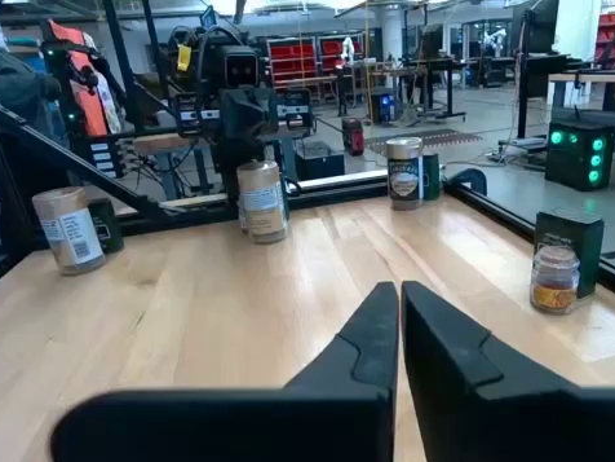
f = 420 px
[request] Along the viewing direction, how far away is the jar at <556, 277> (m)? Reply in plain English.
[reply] The camera is separated from the jar at <556, 277> by 0.38 meters.
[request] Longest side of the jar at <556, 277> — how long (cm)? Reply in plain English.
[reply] Measured along its longest side, the jar at <556, 277> is about 6 centimeters.
